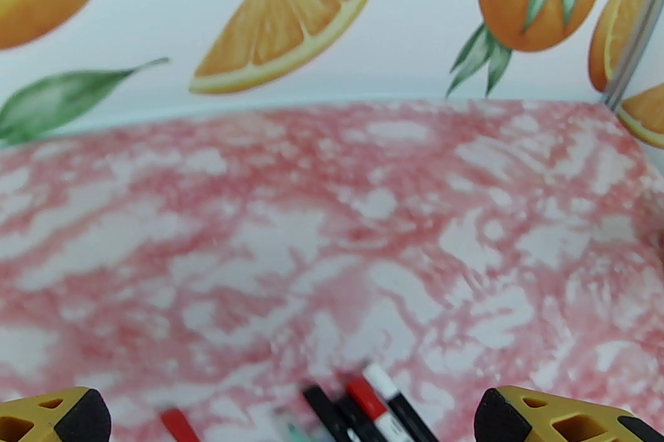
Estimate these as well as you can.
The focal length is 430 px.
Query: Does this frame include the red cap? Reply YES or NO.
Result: YES
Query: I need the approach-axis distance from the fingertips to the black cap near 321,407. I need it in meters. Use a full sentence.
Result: Measured along the approach axis, the fingertips are short of the black cap near 321,407 by 0.132 m.
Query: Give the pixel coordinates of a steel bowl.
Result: I'd need a view that shows the steel bowl, and this one doesn't.
